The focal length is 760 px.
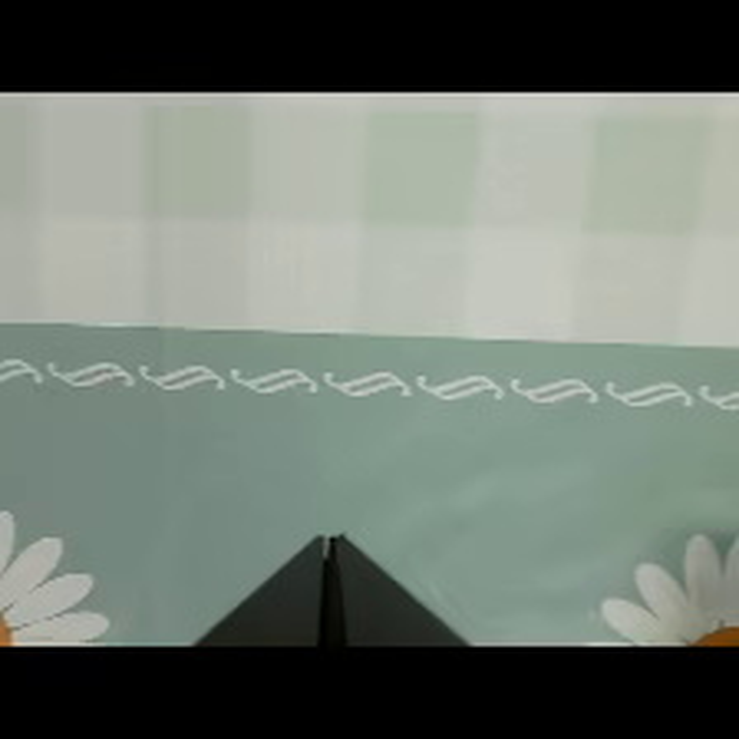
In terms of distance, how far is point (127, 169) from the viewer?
0.281 m

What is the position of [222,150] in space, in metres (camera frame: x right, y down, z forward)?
(-0.036, -0.096, 0.278)

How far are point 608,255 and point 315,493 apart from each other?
14.6 centimetres

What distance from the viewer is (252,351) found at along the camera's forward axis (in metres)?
0.296

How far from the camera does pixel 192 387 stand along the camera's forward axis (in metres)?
0.300

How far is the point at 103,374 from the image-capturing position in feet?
0.983

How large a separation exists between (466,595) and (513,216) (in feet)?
0.512

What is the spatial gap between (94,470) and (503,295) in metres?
0.178

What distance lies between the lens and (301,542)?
31.6 centimetres

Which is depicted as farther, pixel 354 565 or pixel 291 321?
pixel 291 321

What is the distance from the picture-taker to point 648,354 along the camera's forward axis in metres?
0.293

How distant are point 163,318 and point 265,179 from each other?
6.6 cm

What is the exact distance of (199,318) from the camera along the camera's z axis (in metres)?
0.294

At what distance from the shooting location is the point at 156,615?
327mm

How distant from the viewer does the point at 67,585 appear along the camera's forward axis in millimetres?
324

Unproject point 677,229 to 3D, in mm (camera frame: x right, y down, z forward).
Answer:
(132, -67, 280)

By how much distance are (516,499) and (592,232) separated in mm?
109

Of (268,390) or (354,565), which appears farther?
(268,390)

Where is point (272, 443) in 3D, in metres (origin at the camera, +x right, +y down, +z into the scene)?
(-0.020, 0.013, 0.305)

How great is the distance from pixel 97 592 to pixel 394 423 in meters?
0.146
